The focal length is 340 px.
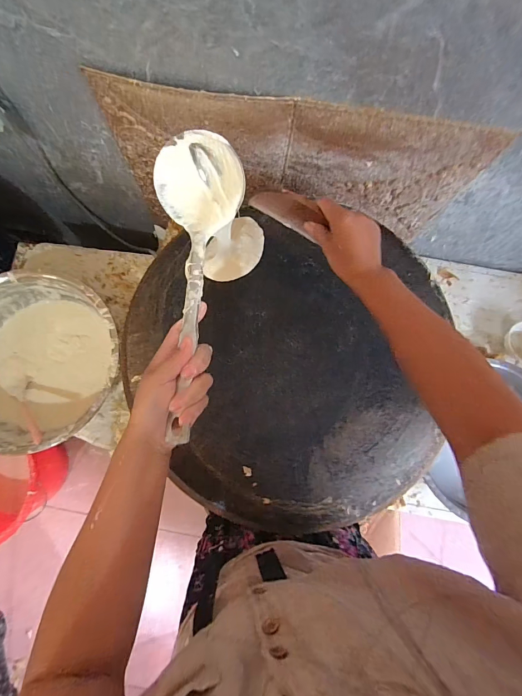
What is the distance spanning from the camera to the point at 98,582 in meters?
0.33

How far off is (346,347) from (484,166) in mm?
401

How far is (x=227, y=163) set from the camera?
40.3 centimetres

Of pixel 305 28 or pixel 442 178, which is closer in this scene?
pixel 305 28

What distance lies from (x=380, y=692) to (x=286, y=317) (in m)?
0.43

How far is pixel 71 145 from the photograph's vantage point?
27.64 inches

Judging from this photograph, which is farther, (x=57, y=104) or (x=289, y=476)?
(x=57, y=104)

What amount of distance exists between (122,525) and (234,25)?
0.60 meters

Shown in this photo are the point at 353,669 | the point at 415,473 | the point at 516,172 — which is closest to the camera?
the point at 353,669

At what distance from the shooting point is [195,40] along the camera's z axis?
0.44 meters

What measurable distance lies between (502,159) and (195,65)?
1.717 ft

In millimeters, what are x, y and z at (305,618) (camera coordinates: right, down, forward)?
(34, 216, 287)

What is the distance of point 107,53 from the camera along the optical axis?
474 mm

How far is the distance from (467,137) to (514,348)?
0.59 metres

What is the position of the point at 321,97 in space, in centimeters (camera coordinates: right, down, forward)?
(9.1, -38.2, 50.0)

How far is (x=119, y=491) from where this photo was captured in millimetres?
350

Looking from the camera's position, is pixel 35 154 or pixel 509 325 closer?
pixel 35 154

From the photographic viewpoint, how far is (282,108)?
52.2 cm

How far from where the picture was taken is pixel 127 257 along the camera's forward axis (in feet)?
2.88

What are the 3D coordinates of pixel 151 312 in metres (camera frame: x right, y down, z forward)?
(-0.186, -0.061, 0.559)

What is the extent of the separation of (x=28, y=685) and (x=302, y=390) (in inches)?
16.67

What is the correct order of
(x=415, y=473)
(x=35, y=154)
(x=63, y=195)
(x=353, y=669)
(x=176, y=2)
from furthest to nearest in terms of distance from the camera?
(x=63, y=195) → (x=35, y=154) → (x=415, y=473) → (x=176, y=2) → (x=353, y=669)

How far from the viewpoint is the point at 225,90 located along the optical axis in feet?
1.67
